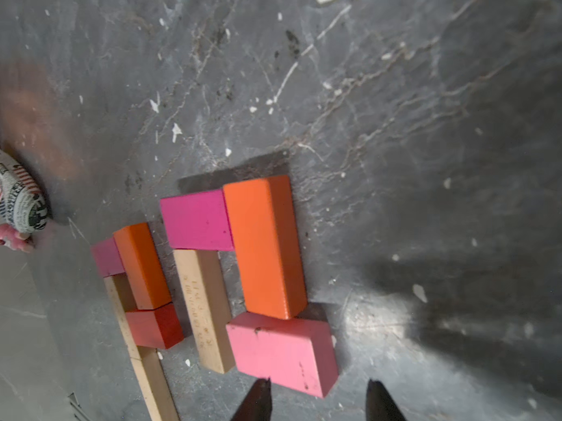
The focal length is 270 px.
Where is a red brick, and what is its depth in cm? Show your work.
Pixel: (155, 327)
Edge pixels: (151, 310), (159, 349)
Size in pixels = √((159 − 151)² + (349 − 310)²) = 40 px
Real size ≈ 3.0 cm
Distance = focal length × real size ÷ size in pixels = 270 × 3.0 ÷ 40 = 20.2 cm
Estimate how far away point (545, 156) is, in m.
0.077
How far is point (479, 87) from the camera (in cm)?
8.2
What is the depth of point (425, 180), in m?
0.096
